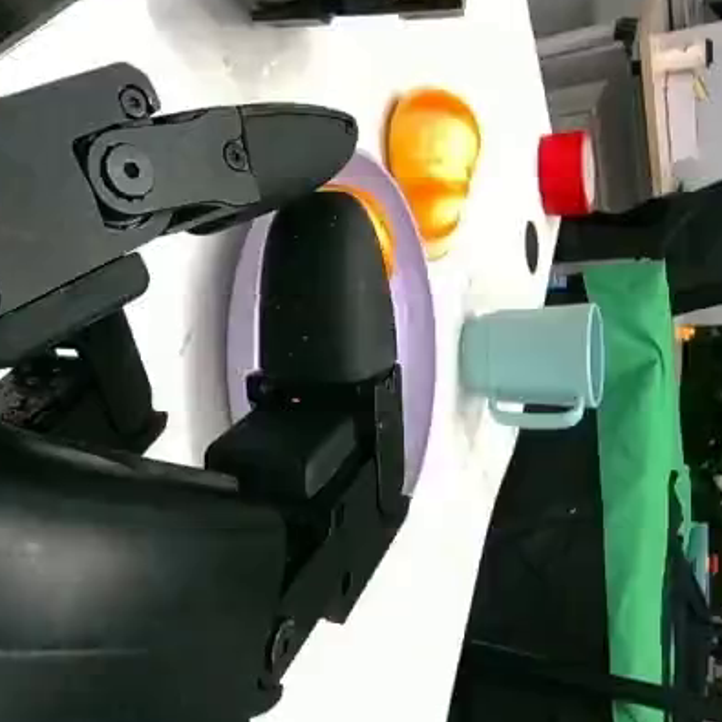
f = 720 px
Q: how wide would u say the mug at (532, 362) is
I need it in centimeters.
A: 11.1 cm
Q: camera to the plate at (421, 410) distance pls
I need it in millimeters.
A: 407 mm
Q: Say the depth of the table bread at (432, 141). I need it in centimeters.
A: 42.2 cm
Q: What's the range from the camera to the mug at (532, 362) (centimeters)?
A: 52.1 cm
